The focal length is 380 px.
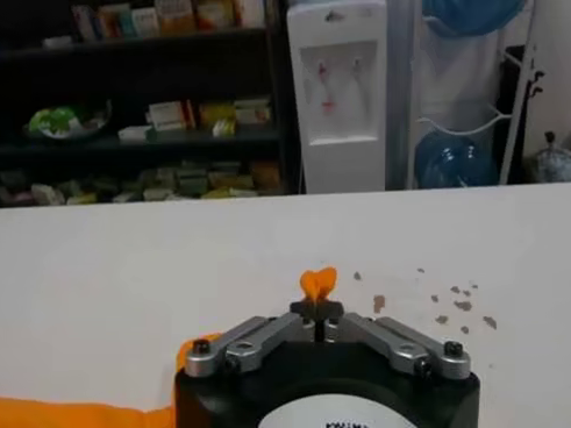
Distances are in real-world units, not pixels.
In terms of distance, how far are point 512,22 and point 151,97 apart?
58.05 inches

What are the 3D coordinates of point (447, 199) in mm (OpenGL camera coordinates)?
(151, 14, -350)

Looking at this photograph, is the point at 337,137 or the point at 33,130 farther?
the point at 33,130

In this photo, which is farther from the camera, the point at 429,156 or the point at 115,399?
the point at 429,156

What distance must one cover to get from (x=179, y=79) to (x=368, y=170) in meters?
0.904

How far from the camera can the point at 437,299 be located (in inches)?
10.02

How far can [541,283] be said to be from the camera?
0.253 meters

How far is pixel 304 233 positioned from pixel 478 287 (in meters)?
0.146

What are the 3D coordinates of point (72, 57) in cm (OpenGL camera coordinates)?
(-91.8, 67.5, -166.2)

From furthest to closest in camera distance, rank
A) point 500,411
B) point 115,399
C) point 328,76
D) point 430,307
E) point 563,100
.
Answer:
1. point 563,100
2. point 328,76
3. point 430,307
4. point 115,399
5. point 500,411

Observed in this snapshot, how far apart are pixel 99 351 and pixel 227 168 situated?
155.9 centimetres

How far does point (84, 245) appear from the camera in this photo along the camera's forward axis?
1.209 feet

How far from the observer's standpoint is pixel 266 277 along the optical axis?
11.69 inches

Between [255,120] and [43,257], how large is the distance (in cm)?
129.9

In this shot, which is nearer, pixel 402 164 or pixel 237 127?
pixel 237 127

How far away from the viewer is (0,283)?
0.337 m

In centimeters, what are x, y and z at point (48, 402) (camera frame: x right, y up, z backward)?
(-13.9, -11.1, -22.5)

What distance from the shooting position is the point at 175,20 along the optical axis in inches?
56.69

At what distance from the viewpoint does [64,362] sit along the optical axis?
0.836ft

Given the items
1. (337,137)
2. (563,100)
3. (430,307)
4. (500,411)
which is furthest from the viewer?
(563,100)

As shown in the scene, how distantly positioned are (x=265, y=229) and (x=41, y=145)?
1.694 meters

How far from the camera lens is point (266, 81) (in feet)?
5.236

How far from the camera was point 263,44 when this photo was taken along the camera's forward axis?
1514 mm
